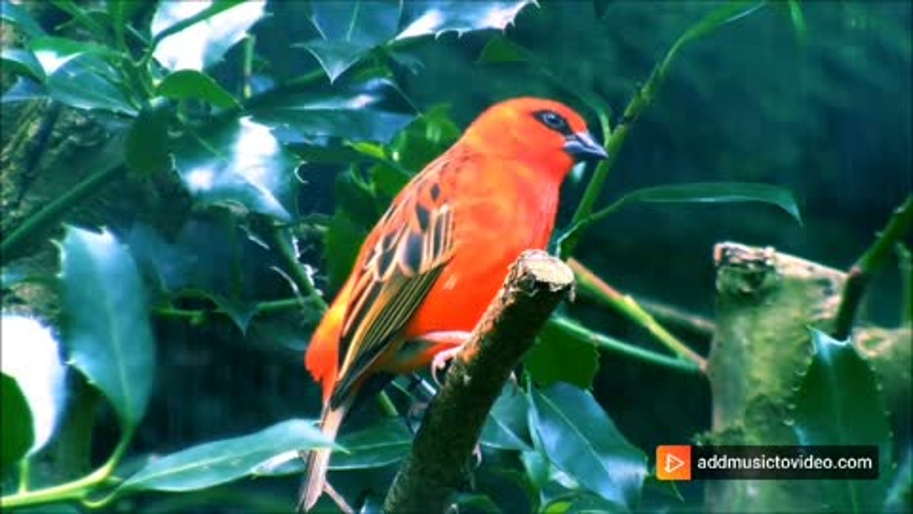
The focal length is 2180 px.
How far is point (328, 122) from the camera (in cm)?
68.8
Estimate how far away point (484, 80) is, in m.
0.746
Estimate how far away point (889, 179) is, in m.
0.954
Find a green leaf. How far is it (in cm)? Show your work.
Pixel: (687, 197)
Edges: (556, 238), (786, 189)
Size in pixels = √((786 − 556)² + (238 − 189)²) = 235 px
Actual size ≈ 7.1 cm
Distance = focal length × actual size / size in pixels = 2180 × 7.1 / 235 = 65.9 cm
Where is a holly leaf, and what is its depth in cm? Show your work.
Pixel: (223, 459)
Edges: (116, 490), (320, 433)
Size in pixels = √((320 − 116)² + (490 − 433)²) = 212 px
Actual size ≈ 5.2 cm
Distance = focal length × actual size / size in pixels = 2180 × 5.2 / 212 = 53.5 cm
